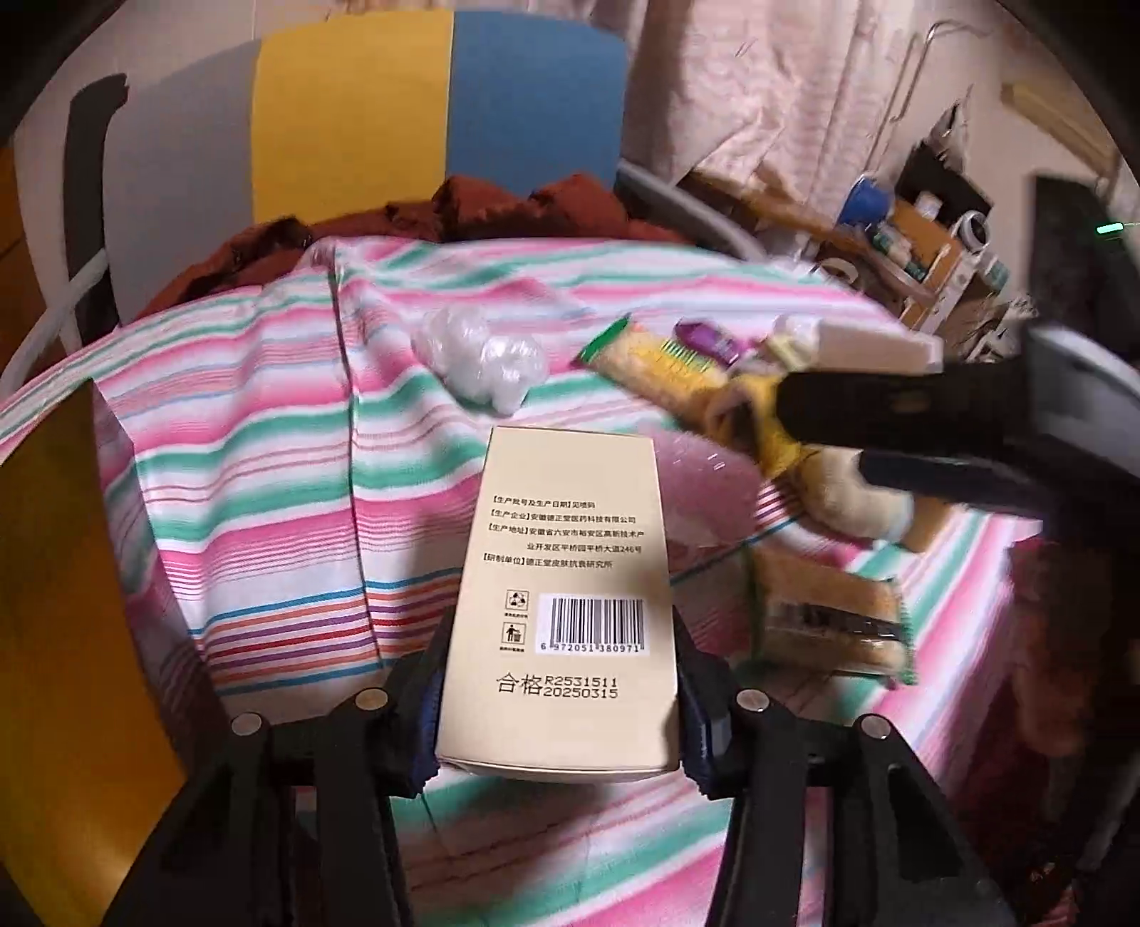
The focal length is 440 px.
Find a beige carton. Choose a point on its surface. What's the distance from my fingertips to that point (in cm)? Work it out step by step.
Where the fingertips would meet: at (559, 612), depth ≈ 13.1 cm
Beige carton: at (560, 687), depth ≈ 8.5 cm
Forward = object depth − fingertip depth = 8.5 − 13.1 = -4.6 cm
Right of the fingertips ≈ 0.0 cm
Down from the fingertips ≈ 0.4 cm
Distance = √(forward² + right² + down²) = √((-4.6)² + 0.0² + 0.4²) = 4.6 cm
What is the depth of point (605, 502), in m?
0.116
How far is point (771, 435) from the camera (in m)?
0.197
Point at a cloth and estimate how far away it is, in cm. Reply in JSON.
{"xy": [263, 429], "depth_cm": 18.5}
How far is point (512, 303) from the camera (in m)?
0.286
